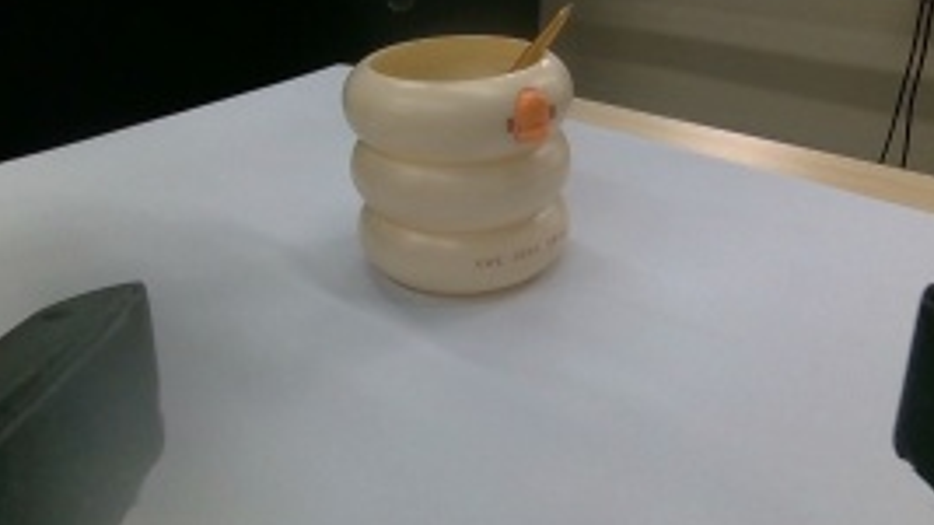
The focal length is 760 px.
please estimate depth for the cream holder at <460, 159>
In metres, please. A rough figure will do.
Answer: 0.31
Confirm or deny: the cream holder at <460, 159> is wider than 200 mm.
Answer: nope
